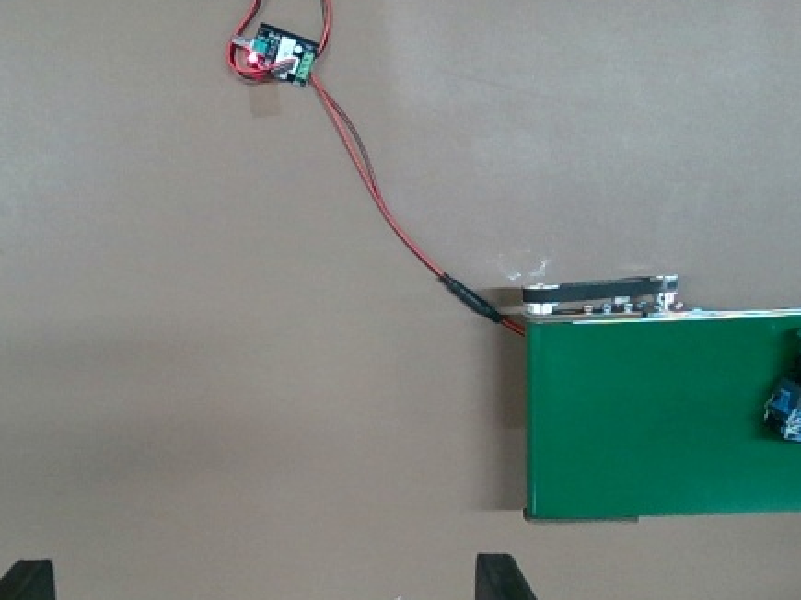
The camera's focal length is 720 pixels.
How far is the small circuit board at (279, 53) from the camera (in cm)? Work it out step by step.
Actual size ≈ 5.1 cm
Edges: (250, 42), (312, 67)
Apparent size = √((312 − 250)² + (67 − 42)²) = 67 px
Depth = focal length × actual size / apparent size = 720 × 5.1 / 67 = 54.8 cm
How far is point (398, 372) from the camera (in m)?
0.592
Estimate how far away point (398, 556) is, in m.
0.614
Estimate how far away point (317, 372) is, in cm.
59.4
